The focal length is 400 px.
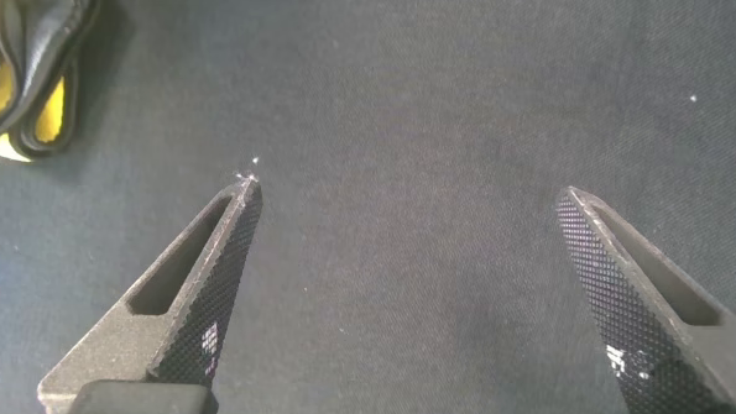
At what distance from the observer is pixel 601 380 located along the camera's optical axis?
0.219 meters

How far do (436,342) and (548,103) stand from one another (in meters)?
0.155

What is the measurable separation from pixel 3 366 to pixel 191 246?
0.364 m

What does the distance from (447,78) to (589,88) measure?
79mm

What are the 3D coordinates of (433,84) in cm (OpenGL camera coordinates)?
(3.9, 7.3, -24.0)

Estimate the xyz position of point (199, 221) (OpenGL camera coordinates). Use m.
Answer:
(-0.044, -0.004, -0.105)

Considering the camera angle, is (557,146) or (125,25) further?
(125,25)

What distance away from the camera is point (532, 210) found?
22.8cm

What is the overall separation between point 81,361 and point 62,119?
0.311 m

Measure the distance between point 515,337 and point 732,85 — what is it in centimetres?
17.6

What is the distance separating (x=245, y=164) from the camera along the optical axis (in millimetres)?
268

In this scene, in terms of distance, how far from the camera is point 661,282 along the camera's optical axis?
0.091 meters

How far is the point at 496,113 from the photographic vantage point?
23.4 cm

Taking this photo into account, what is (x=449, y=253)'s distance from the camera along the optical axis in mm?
238

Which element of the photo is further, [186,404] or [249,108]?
[249,108]

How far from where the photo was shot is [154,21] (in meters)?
0.297

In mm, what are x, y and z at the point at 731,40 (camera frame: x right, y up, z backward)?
(191, 87, -207)

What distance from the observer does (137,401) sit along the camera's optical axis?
6.5cm

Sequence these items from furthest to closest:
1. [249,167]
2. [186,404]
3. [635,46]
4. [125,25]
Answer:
1. [125,25]
2. [249,167]
3. [635,46]
4. [186,404]

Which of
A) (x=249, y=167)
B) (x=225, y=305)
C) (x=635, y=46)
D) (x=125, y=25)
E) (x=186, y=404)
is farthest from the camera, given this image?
(x=125, y=25)

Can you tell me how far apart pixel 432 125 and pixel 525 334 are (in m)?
0.133

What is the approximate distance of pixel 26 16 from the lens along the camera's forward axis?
10.78 inches

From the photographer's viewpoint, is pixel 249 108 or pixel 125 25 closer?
pixel 249 108
